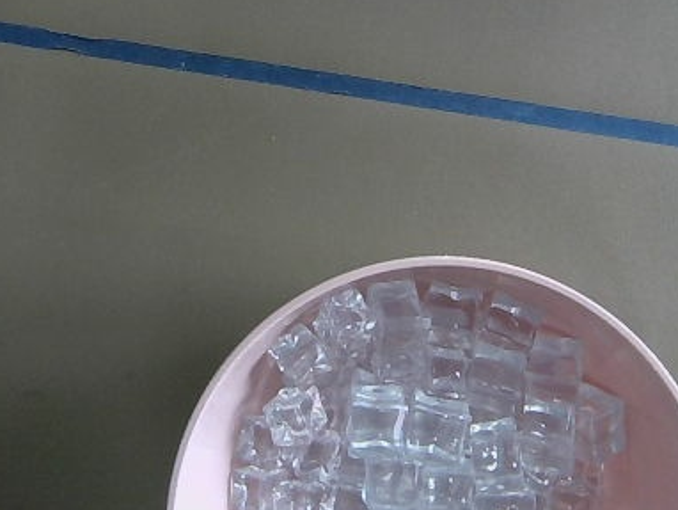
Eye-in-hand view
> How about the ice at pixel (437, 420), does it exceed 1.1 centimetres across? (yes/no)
Yes.
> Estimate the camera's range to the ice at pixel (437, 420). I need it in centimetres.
34.2 centimetres.
